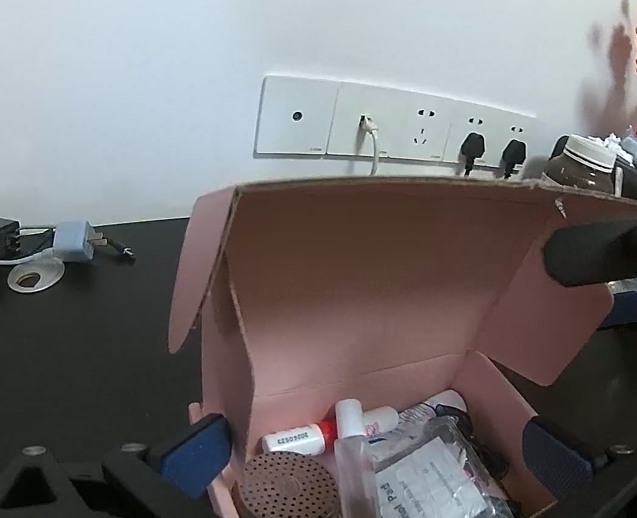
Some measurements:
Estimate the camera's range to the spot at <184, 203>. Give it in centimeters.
50.6 centimeters or so.

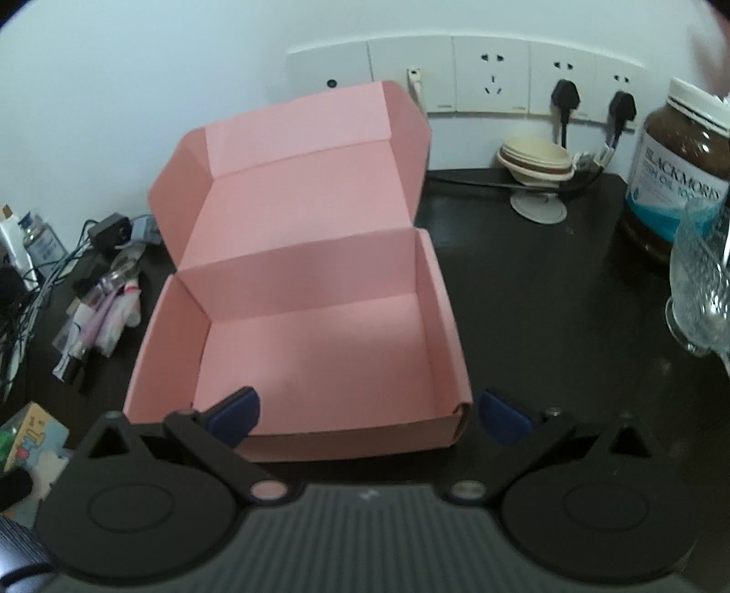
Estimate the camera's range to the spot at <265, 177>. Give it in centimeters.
24.7 centimeters or so.

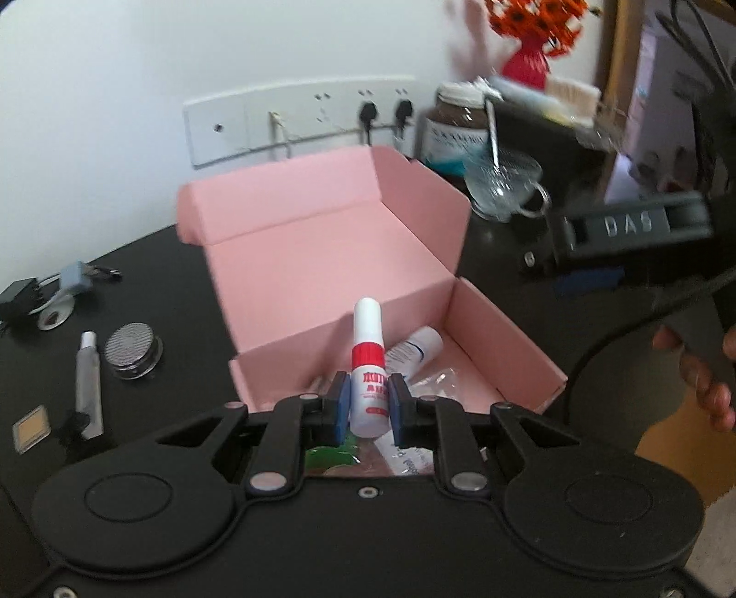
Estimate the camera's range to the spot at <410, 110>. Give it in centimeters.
57.1 centimeters or so.

